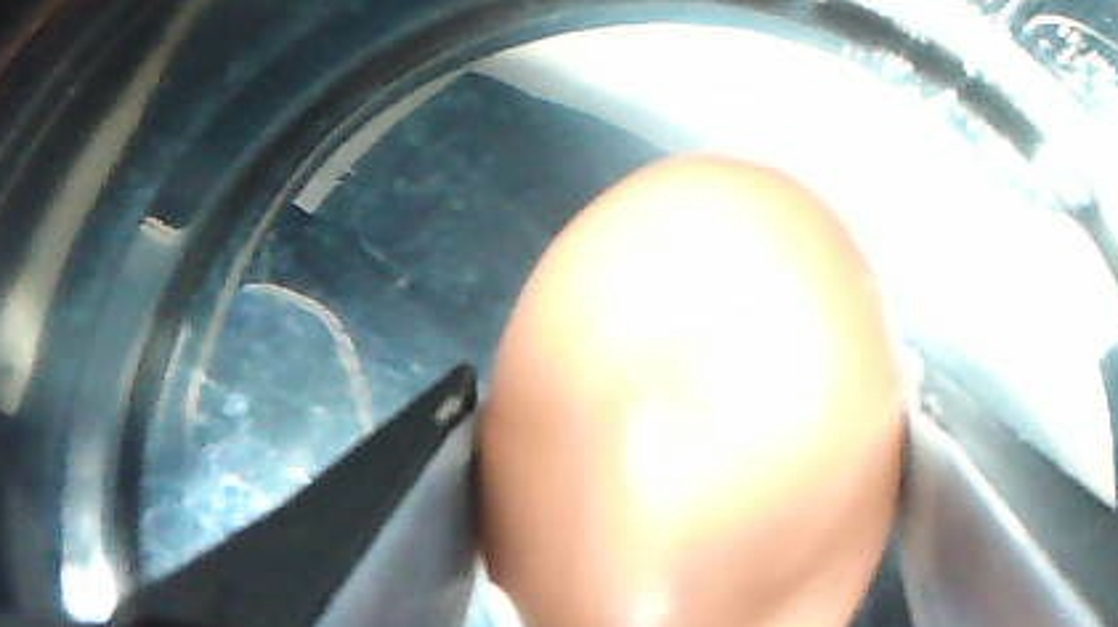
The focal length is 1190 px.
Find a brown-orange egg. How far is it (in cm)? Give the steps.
Position in the image: (691, 434)
Opposite edges: (479, 454), (904, 441)
Span in the image = √((904 − 479)² + (454 − 441)²) = 425 px
Real span ≈ 4.2 cm
Depth = focal length × real span / span in the image = 1190 × 4.2 / 425 = 11.8 cm
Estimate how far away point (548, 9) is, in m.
0.174
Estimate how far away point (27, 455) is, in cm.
15.4
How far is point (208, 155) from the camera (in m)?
0.166
